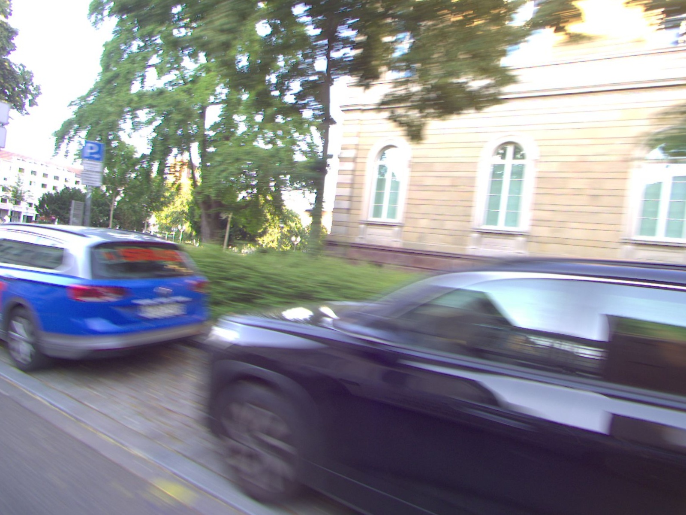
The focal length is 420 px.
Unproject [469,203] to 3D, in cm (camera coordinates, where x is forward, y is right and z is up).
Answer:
(1698, 512, 210)

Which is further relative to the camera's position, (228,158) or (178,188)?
(178,188)

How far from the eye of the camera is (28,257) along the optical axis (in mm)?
4709

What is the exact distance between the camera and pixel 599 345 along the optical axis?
168 cm

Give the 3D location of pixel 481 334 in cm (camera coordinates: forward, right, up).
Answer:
(333, 110, -59)

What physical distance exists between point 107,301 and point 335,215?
16.2m

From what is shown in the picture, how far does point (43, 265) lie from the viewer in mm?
4527

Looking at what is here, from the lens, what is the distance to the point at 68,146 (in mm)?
14856

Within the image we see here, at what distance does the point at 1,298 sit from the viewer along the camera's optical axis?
14.9 ft

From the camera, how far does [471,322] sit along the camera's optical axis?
337 centimetres

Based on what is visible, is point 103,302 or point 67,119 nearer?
point 103,302

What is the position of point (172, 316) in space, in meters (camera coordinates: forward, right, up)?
(4.63, -1.85, -0.61)

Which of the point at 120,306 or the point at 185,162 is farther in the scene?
the point at 185,162

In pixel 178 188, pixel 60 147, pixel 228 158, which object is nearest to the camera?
pixel 228 158

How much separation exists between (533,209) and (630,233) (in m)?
3.20

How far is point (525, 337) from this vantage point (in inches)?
124

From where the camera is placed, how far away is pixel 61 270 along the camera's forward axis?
14.0ft

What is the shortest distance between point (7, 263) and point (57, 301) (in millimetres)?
1334

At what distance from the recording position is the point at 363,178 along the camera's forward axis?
19627mm

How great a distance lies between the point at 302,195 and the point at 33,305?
1310 cm

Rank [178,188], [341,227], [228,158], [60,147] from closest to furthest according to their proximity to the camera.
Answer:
[228,158], [60,147], [178,188], [341,227]

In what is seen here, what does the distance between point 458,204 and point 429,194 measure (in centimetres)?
133

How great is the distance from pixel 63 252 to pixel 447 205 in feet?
49.4
